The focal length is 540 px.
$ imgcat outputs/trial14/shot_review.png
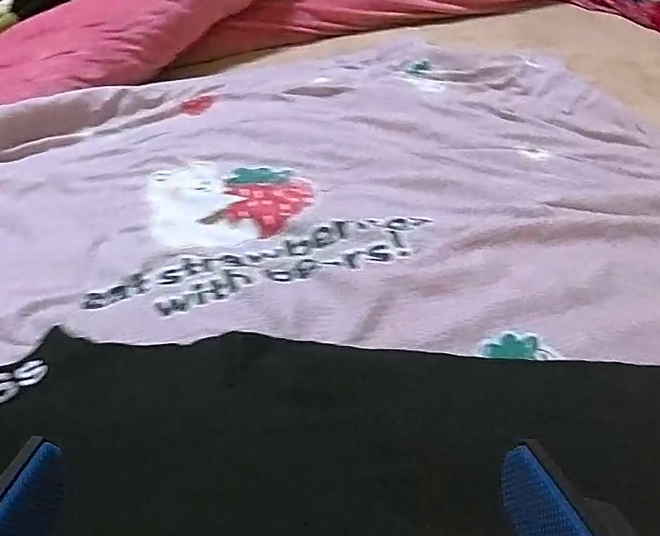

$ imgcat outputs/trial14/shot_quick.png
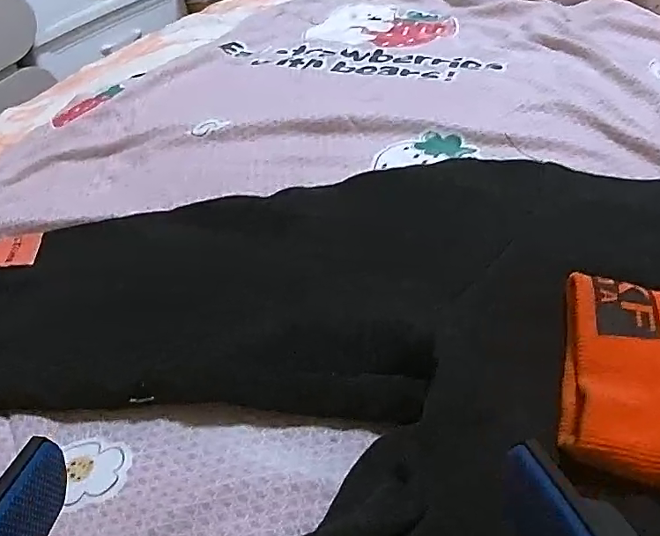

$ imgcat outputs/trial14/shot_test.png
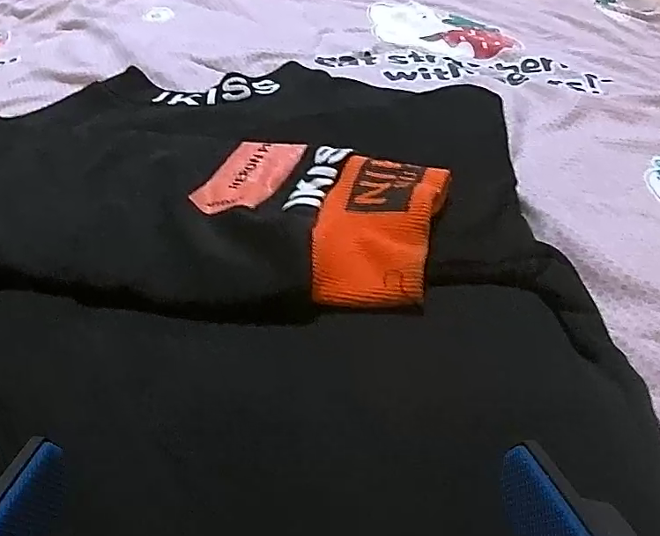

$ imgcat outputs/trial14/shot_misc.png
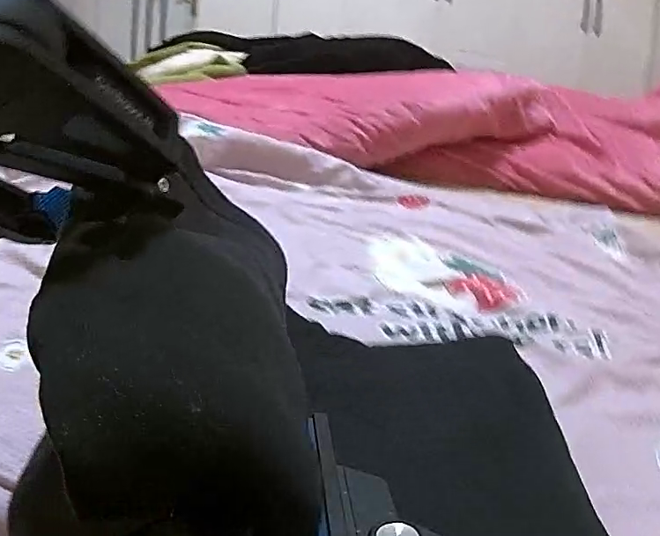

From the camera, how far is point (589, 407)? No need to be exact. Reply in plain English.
12 in, roughly.
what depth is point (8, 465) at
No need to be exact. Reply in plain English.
Somewhere near 8 in.
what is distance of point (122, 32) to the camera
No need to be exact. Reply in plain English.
It's roughly 118 in from the lens.
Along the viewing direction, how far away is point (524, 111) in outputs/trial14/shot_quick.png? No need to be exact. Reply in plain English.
Approximately 14 in.
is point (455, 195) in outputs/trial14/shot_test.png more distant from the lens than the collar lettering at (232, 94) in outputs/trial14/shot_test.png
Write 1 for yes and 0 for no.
0
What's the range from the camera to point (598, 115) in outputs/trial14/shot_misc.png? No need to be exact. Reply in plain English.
43 in.
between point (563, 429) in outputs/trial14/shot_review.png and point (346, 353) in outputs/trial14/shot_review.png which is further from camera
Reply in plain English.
Point (346, 353) in outputs/trial14/shot_review.png is deeper.
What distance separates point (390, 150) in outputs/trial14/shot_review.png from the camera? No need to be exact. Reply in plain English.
Close to 19 in.
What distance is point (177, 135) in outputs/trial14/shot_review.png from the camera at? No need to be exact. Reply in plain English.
23 in or so.
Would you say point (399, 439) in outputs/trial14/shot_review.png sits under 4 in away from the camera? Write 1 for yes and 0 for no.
0
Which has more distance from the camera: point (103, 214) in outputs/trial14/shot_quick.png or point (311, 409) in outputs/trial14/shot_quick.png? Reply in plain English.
Point (103, 214) in outputs/trial14/shot_quick.png lies farther out.
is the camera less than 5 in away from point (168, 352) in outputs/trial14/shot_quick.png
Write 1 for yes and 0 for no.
0
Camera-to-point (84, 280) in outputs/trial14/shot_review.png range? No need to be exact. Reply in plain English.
I'd say 15 in.
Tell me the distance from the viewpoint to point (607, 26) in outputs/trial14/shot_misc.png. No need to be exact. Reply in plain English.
93 in.
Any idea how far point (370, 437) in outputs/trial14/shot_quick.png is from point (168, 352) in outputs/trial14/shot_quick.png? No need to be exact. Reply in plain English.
3 in or so.
